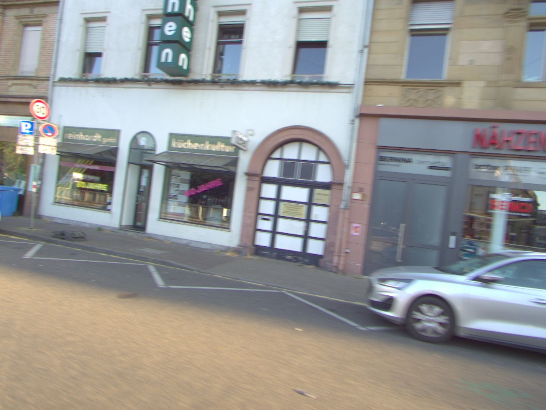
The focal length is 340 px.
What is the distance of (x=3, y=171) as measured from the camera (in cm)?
1661

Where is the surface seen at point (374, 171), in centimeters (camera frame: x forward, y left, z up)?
(940, -287, 92)

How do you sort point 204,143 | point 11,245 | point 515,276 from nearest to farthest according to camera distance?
point 515,276 → point 11,245 → point 204,143

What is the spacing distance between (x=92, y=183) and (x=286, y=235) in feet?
29.7

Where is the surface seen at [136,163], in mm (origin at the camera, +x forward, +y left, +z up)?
(12138, 4759, 1376)

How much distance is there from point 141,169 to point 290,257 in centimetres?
653

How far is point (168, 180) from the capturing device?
39.3ft

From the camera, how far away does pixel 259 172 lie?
34.7ft

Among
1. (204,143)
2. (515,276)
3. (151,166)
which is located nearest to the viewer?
(515,276)

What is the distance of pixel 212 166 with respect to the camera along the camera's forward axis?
9.99m

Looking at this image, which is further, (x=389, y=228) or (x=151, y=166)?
(x=151, y=166)

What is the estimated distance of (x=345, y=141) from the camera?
9738mm

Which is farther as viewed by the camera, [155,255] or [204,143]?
[204,143]

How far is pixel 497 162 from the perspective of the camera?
8.51 meters

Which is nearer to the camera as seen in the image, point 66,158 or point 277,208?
point 277,208

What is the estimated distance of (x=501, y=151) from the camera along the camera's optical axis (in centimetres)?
831

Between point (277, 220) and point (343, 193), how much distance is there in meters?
2.18

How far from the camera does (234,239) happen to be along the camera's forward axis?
10.7m

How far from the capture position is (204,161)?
34.3 feet

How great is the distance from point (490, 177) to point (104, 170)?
12427 mm

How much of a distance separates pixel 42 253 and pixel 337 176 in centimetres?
764

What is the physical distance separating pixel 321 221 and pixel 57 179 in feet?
33.4

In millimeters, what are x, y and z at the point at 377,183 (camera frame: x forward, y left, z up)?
(9362, -2951, 571)
